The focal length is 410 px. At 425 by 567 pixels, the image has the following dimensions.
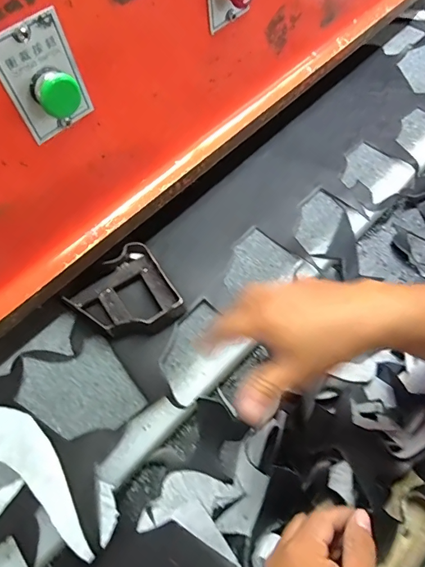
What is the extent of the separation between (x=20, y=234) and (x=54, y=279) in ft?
0.210

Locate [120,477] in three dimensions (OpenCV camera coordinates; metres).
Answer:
(-0.088, 0.187, 0.409)

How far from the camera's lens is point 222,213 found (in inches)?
21.98

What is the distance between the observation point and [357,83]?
2.160ft

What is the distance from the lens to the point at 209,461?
43.8 centimetres

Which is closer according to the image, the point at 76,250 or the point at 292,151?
the point at 76,250

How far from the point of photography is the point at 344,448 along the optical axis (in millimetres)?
406

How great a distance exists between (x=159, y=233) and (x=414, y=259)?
344 millimetres

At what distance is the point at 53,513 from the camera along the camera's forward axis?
0.392 m

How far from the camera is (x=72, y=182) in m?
0.409

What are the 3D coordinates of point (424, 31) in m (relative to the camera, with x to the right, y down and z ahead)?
(0.378, -0.448, 0.698)

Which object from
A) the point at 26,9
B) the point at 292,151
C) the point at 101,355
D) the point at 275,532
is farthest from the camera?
the point at 292,151

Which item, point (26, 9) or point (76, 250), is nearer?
point (26, 9)

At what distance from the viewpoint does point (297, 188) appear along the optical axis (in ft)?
1.862

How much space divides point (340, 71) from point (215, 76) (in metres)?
0.321

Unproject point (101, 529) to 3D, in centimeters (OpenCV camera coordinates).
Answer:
(-10.0, 22.2, 38.8)

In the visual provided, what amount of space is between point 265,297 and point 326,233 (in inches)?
8.96

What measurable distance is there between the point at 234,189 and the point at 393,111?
283mm

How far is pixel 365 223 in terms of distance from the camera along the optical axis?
0.526 meters

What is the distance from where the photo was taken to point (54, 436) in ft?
1.411

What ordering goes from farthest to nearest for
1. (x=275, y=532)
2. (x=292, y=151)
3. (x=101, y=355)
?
(x=292, y=151) → (x=101, y=355) → (x=275, y=532)

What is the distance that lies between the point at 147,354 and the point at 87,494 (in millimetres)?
141

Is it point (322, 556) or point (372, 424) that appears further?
point (372, 424)
